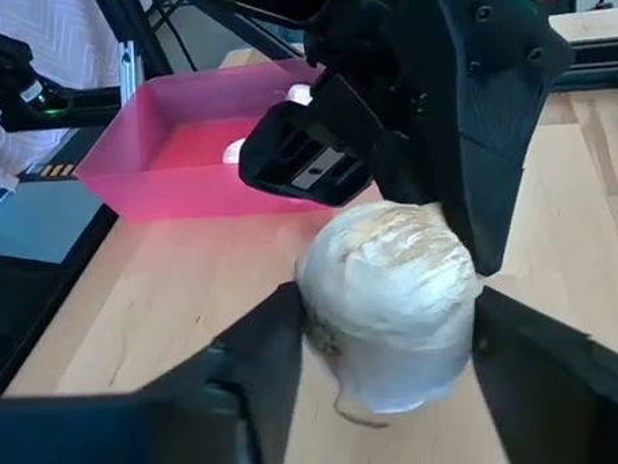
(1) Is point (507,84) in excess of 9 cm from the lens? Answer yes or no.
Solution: Yes
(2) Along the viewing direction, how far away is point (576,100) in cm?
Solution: 44.2 cm
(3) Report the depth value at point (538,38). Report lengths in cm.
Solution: 12.4 cm
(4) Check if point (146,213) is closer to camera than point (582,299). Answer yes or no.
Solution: No
